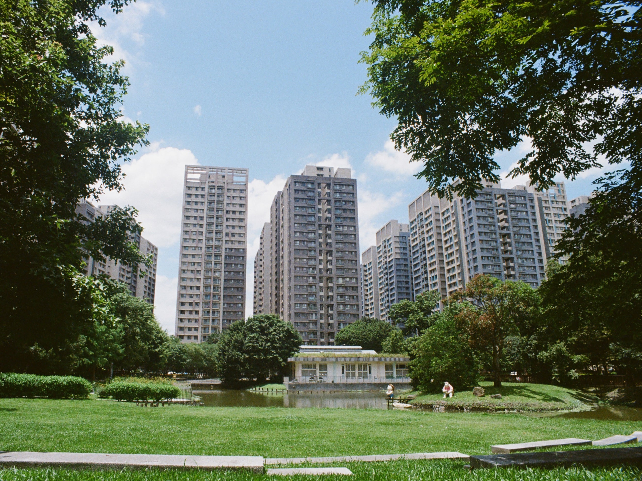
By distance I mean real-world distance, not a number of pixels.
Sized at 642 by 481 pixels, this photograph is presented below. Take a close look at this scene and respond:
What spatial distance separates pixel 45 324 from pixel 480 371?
122ft

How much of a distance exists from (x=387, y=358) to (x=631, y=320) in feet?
157

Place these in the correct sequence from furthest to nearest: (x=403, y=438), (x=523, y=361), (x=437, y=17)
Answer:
(x=523, y=361), (x=403, y=438), (x=437, y=17)

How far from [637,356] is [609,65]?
30592mm

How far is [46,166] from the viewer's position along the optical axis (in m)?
10.5

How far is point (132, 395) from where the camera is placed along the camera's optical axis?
21.6 meters

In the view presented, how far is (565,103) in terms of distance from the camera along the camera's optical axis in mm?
7571

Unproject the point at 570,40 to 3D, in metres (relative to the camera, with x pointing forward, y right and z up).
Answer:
(6.12, 3.68, 2.96)

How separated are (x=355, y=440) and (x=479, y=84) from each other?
7.73 meters

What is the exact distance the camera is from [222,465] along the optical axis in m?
5.06

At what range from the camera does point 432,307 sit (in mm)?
76005

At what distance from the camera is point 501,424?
12.8 meters

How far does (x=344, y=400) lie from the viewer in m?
32.2

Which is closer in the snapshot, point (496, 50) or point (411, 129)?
point (496, 50)

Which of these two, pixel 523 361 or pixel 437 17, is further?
pixel 523 361

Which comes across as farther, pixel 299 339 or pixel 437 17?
pixel 299 339

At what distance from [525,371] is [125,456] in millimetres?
46454

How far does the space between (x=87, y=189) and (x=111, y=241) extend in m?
2.03

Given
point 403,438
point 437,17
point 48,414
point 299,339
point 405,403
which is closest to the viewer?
point 437,17

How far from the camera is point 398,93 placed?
28.3ft

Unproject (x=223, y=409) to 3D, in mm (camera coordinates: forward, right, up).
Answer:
(18232, -4464, -7769)

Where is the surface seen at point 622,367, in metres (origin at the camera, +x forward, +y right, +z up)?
(32.97, 23.78, -10.06)

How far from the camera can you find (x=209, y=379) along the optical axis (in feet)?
259
